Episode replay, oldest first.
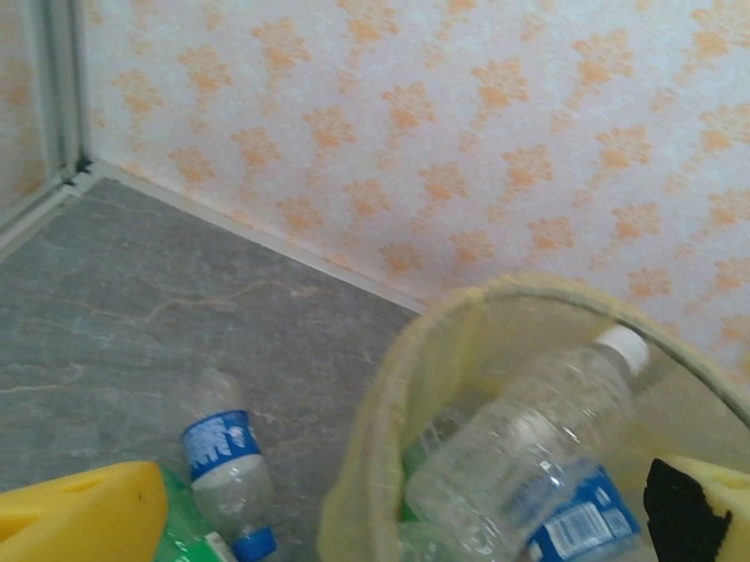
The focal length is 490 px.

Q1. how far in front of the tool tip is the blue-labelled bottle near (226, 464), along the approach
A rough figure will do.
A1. 9 inches

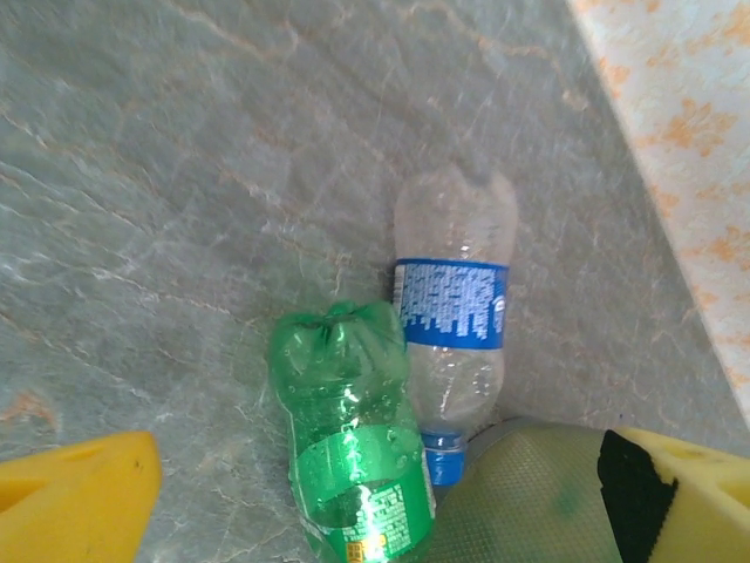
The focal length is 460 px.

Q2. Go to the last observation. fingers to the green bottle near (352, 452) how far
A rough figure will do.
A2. 4 inches

